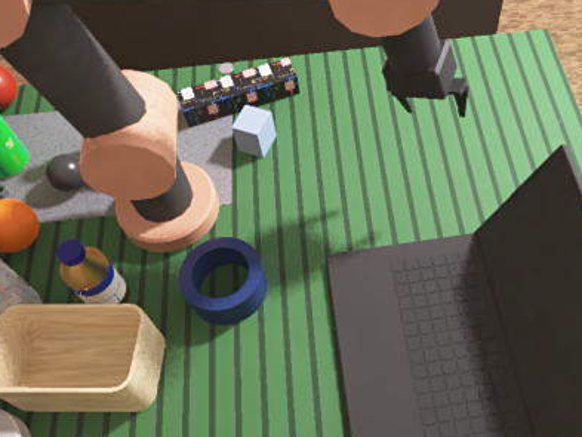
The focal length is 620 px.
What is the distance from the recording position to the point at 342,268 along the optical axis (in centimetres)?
85.1

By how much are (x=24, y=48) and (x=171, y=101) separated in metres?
0.209

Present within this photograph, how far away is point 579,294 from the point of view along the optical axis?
648 mm

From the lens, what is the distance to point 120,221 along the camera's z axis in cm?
91.2

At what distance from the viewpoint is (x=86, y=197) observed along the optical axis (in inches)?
38.84

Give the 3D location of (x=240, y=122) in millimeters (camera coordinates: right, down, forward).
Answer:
(-74, -144, 960)

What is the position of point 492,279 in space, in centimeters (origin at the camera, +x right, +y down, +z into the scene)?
(26.8, 8.0, 80.1)

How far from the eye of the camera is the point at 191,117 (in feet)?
3.353

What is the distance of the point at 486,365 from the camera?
2.462 feet

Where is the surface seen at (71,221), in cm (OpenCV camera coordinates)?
(-32.1, 0.5, 96.6)

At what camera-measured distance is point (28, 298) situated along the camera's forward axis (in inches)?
32.96

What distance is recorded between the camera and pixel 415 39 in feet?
2.175

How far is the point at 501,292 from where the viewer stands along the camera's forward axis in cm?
78.0

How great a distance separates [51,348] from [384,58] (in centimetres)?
68.9
